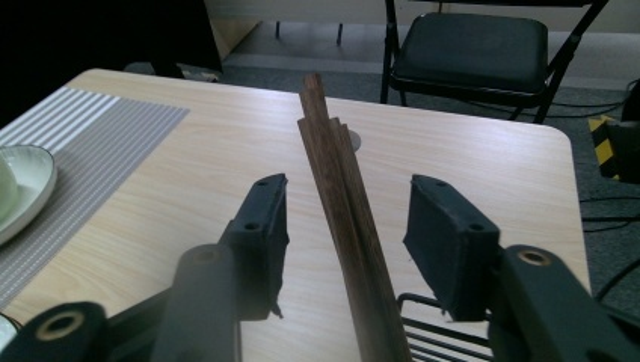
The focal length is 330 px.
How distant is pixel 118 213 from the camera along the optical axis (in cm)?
38.0

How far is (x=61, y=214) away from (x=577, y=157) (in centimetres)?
145.0

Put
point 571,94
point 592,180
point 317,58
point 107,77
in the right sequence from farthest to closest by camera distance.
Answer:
point 317,58, point 571,94, point 592,180, point 107,77

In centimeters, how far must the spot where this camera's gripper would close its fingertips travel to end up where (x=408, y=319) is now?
19.7

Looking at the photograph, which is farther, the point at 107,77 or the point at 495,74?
the point at 495,74

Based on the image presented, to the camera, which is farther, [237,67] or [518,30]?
[237,67]

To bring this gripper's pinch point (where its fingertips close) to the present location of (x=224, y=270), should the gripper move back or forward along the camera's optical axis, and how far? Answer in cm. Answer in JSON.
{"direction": "back", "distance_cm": 4.8}

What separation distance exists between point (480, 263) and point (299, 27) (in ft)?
7.317

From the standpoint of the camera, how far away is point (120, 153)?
1.481 ft

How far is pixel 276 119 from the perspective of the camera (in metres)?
0.454

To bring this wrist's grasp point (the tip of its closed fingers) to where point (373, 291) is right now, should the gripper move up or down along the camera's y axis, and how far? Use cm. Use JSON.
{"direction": "down", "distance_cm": 2.8}

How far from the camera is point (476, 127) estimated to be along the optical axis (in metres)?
0.394

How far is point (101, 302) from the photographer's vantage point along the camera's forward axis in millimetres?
310

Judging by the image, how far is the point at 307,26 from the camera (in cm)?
207.5

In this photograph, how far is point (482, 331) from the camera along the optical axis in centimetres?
25.2

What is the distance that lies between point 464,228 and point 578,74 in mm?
1802

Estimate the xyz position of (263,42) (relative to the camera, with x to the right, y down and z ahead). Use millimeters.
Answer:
(-342, -839, 2005)

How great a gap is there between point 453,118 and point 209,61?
4.626 ft

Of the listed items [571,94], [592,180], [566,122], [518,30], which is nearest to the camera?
[518,30]

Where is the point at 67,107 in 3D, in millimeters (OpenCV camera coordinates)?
(-425, -121, 549)

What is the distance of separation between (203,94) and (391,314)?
498mm

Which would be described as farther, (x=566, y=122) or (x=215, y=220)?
(x=566, y=122)

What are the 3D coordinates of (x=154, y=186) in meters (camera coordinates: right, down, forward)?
(-0.202, 0.008, 0.401)

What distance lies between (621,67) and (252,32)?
192.7cm

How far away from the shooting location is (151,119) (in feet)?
1.616

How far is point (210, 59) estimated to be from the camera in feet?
5.011

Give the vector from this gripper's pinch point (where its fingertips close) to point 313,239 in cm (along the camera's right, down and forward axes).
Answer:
(-1.5, 5.2, 21.2)
